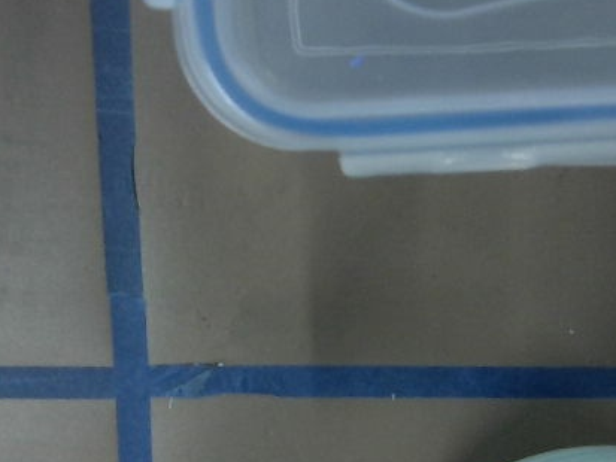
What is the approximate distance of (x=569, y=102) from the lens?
113 mm

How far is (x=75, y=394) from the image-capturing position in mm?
203

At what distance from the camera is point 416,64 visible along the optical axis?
7.40 inches

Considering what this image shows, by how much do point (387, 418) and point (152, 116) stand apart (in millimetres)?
110

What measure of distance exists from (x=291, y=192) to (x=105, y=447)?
0.311 ft

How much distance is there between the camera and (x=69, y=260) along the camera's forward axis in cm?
19.6

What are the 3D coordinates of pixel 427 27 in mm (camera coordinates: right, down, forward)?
(32, -54, 186)

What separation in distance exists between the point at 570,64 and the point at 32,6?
0.14m

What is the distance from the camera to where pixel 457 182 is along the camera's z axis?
0.19m

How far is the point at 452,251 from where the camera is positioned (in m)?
0.20

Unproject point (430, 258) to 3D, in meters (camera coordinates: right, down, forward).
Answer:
(0.035, 0.008, 0.198)

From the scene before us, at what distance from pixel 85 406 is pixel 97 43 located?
10.3 cm

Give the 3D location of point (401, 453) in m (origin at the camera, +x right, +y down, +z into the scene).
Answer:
(0.029, 0.068, 0.207)

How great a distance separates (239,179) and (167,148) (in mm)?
21

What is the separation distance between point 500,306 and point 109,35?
5.17 inches

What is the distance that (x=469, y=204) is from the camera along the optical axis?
0.640 feet

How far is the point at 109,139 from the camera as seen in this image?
191mm

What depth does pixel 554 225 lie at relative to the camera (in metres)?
0.20
